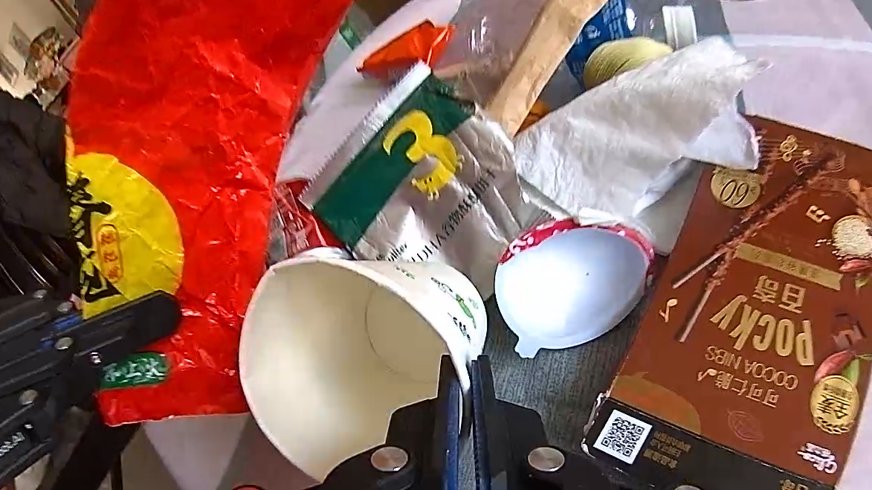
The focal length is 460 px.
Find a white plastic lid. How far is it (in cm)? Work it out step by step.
Location: (575, 289)
Endpoints: (561, 219), (591, 340)
Size in pixels = √((591 − 561)² + (340 − 219)²) = 125 px
Actual size ≈ 5.6 cm
Distance = focal length × actual size / size in pixels = 460 × 5.6 / 125 = 20.6 cm
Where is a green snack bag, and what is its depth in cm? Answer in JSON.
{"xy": [412, 157], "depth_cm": 23.6}
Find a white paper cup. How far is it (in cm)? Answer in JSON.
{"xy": [335, 348], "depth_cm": 15.0}
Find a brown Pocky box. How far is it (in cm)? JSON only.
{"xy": [767, 314], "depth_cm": 15.0}
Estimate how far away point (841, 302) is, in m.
0.14
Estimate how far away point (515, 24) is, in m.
0.39
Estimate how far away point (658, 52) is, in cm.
20.7
